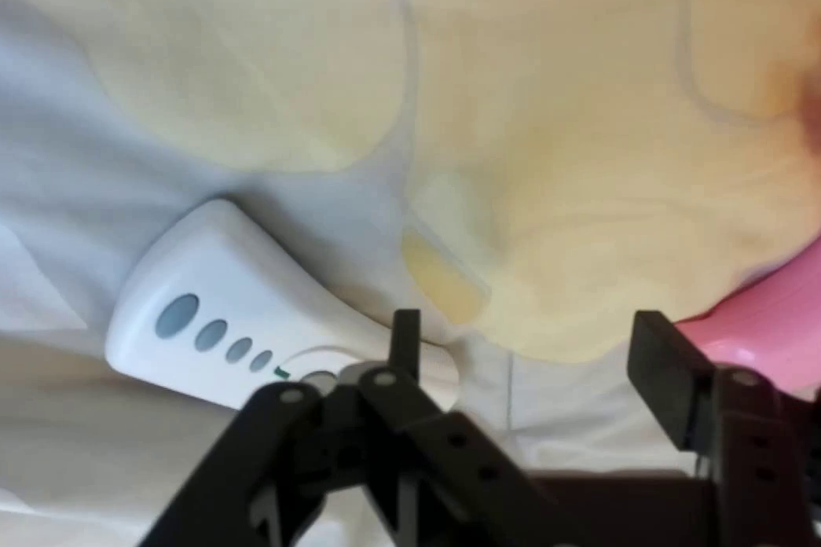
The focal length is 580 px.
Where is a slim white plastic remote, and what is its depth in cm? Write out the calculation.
Position in the image: (258, 306)
Endpoints: (193, 395), (298, 265)
Span in the image = √((298 − 193)² + (395 − 265)²) = 167 px
Physical span ≈ 5.5 cm
Depth = focal length × physical span / span in the image = 580 × 5.5 / 167 = 19.1 cm
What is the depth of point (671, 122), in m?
0.20
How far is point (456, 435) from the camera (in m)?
0.10
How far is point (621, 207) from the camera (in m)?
0.21
